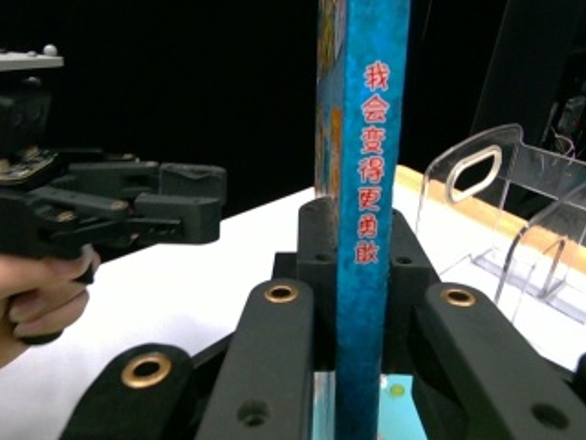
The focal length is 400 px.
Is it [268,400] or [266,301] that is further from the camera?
[266,301]

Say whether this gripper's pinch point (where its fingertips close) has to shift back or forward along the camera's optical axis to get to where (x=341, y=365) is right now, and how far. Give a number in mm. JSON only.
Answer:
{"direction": "back", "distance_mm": 34}

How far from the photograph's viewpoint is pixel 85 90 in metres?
0.831

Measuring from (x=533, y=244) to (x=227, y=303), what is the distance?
0.266m

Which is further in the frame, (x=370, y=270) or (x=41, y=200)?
(x=41, y=200)

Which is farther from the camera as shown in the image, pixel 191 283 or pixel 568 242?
pixel 191 283

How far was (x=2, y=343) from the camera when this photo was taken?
20.5cm

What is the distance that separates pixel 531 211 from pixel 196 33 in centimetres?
142.7

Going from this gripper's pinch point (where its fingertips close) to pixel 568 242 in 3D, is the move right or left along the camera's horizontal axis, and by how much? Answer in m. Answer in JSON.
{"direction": "right", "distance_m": 0.217}

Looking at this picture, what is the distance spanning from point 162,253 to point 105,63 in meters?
0.567

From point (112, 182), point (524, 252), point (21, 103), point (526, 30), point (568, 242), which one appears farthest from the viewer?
point (526, 30)

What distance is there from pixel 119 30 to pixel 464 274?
0.803m

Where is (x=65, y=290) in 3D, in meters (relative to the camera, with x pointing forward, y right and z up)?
(0.201, -0.112, -0.035)

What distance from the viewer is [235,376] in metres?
0.053

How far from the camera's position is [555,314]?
345 millimetres

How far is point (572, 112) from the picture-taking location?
156.8cm

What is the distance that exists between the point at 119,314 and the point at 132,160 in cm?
19.2

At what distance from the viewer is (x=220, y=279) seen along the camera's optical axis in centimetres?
41.4

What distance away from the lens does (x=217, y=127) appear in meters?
1.027

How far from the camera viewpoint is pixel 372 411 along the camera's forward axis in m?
0.081

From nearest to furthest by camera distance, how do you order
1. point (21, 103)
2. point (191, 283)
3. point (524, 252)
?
point (21, 103) < point (524, 252) < point (191, 283)

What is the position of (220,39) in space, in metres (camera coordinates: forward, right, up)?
(0.943, -0.169, 0.424)

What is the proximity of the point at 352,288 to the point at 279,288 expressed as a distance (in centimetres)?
1.3

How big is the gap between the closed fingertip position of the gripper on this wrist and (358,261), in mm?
42

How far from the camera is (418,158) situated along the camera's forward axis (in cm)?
159.5

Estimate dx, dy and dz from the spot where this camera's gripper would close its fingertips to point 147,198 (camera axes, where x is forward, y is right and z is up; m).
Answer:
(0.080, -0.083, 0.016)

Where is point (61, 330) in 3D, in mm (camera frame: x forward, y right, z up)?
(214, -121, -58)
